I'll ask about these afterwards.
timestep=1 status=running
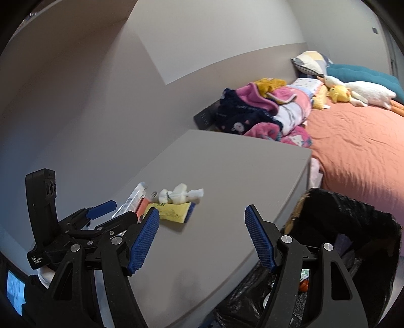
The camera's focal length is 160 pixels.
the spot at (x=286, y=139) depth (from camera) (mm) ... 587
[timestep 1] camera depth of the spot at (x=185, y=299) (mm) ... 175
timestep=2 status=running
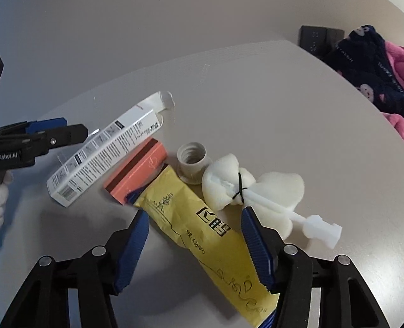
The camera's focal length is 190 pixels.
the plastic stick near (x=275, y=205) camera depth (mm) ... 122
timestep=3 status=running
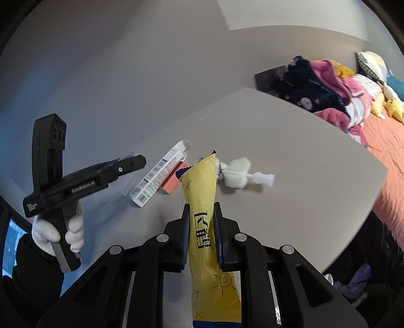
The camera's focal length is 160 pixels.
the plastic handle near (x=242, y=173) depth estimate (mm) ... 225
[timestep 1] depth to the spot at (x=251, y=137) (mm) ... 415
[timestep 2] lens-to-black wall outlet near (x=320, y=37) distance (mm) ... 332
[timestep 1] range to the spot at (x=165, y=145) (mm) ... 606
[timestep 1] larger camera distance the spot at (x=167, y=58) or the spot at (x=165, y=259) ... spot at (x=167, y=58)
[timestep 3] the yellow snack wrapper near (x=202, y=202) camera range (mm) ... 112
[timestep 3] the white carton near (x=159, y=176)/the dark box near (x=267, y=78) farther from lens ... dark box
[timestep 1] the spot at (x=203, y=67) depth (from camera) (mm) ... 600
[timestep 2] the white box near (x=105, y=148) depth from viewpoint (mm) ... 172
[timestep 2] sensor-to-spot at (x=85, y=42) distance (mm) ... 228
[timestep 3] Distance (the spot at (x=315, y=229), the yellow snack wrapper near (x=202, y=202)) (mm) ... 164
